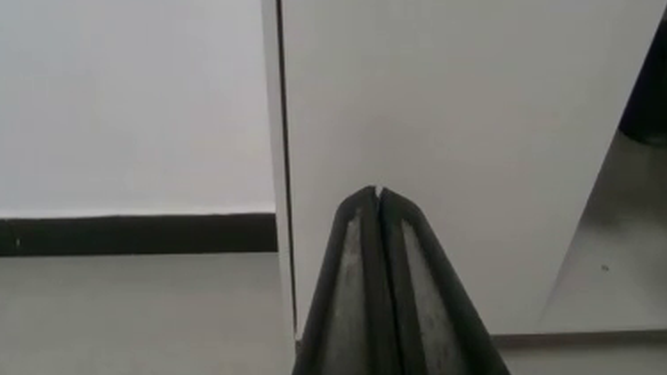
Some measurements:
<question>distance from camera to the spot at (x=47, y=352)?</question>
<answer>The spot at (x=47, y=352) sits about 67.5 centimetres away.</answer>
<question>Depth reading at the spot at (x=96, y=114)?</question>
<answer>Somewhere near 66.7 centimetres.</answer>
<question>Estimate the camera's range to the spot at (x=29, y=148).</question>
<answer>About 69.1 centimetres.</answer>
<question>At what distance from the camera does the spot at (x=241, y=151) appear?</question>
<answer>I'd estimate 70.4 centimetres.</answer>
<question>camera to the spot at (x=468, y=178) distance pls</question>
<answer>It's 41.8 centimetres away.</answer>
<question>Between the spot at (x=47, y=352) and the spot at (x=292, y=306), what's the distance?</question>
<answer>approx 36.8 centimetres</answer>
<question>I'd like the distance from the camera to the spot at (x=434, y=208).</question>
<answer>It's roughly 43.2 centimetres from the lens.</answer>
